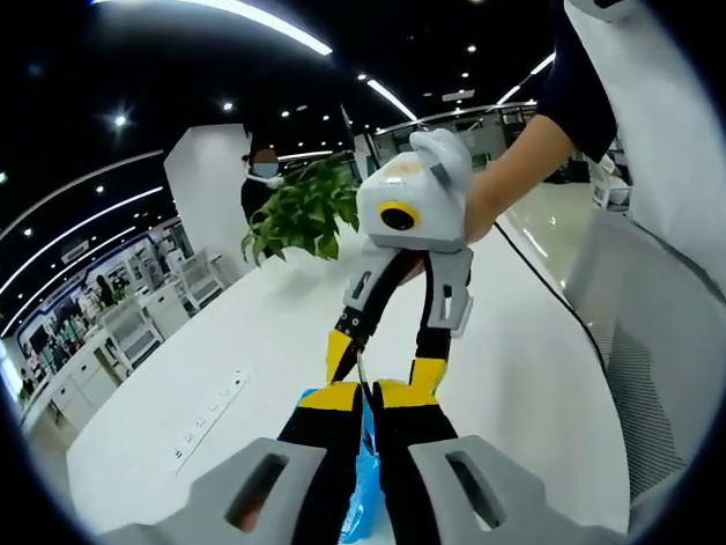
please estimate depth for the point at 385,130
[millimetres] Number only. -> 5285
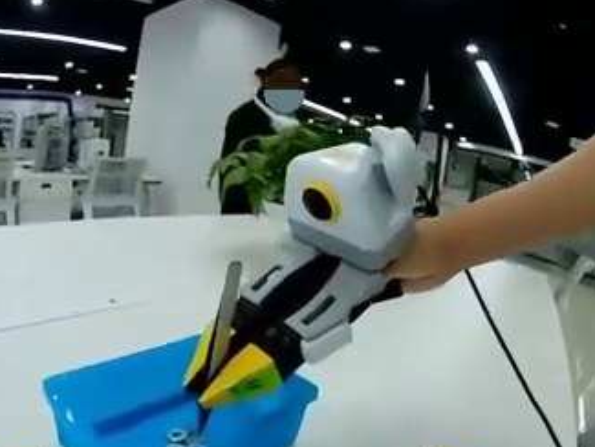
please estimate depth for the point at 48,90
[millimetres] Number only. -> 4909
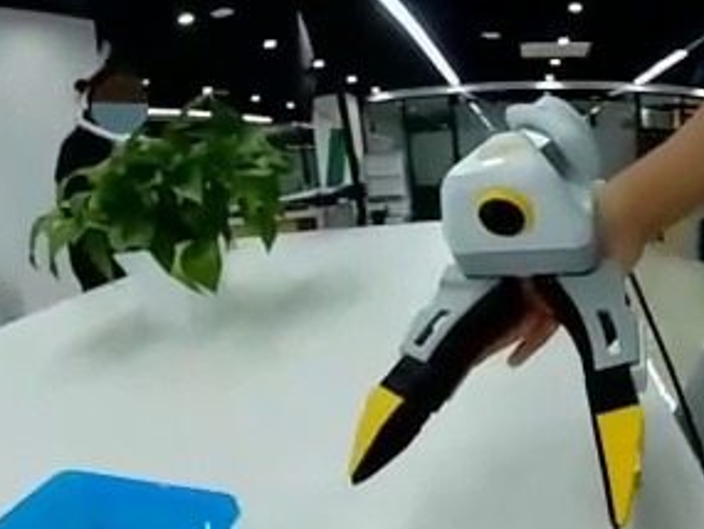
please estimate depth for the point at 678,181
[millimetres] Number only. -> 275
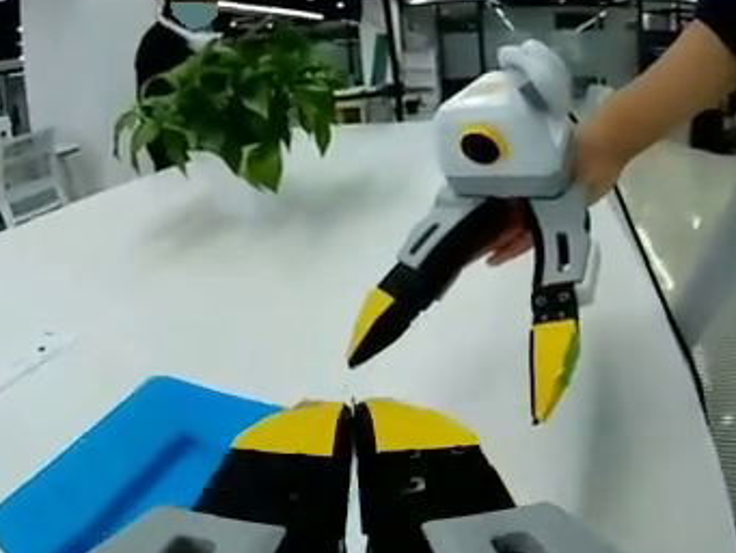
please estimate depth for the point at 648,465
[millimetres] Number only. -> 233
